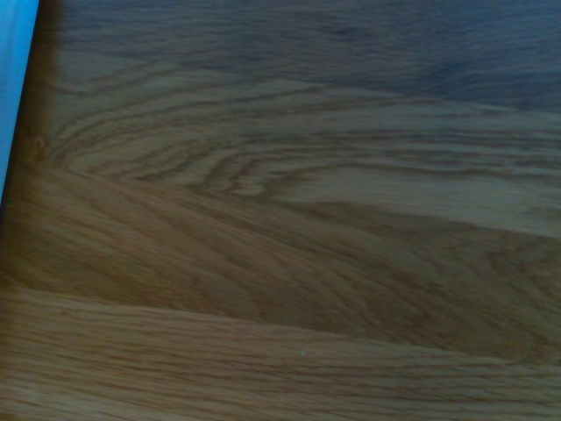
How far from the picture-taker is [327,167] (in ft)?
0.708

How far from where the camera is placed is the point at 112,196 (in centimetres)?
21.7

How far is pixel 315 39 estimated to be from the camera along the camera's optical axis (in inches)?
8.59

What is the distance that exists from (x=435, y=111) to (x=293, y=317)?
10.2 centimetres

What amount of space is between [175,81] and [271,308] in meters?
0.102

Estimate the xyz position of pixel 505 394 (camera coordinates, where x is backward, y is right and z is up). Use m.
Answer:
(-0.210, 0.086, -0.071)

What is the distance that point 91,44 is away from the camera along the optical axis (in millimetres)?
220

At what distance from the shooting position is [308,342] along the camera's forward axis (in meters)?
0.213

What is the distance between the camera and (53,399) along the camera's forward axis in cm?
21.4

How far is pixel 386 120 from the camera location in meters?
0.216

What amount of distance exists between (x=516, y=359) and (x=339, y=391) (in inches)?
2.81

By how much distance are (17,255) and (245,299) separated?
0.313ft

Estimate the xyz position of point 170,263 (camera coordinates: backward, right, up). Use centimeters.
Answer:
(-21.6, -4.8, -2.1)

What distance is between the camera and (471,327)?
212 mm

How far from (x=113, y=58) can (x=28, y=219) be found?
7.5 cm

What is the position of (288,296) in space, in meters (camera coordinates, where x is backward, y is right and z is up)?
(-0.214, 0.000, -0.034)

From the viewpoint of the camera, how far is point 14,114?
21.8cm

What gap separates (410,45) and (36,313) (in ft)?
0.617
